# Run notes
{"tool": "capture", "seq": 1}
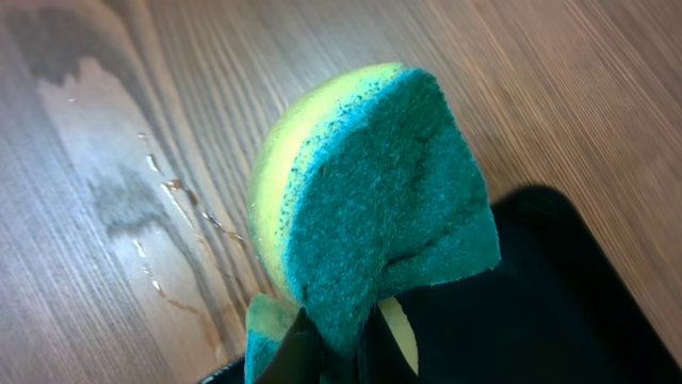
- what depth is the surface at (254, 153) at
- 24.1 cm
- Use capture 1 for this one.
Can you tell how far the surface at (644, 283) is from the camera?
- 23.8 cm
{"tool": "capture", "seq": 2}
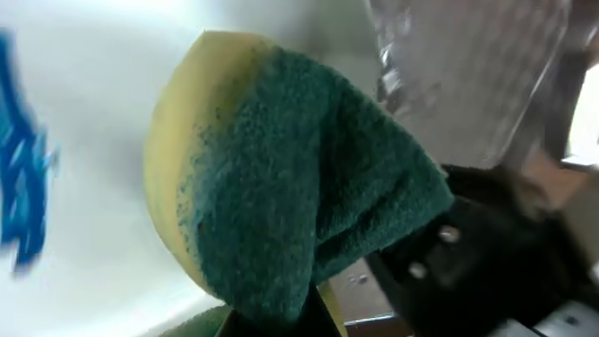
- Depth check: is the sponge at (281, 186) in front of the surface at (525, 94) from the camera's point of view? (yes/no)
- yes
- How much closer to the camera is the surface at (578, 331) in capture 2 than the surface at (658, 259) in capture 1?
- 11.9 cm
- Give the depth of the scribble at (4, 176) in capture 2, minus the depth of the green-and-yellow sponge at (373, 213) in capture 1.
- 5.9 cm
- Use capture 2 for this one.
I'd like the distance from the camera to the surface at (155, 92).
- 15.1 cm
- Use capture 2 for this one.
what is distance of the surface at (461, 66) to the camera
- 23.2 cm
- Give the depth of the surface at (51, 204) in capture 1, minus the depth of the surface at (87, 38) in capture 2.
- 10.2 cm
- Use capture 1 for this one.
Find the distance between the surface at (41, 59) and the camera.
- 24.5 cm
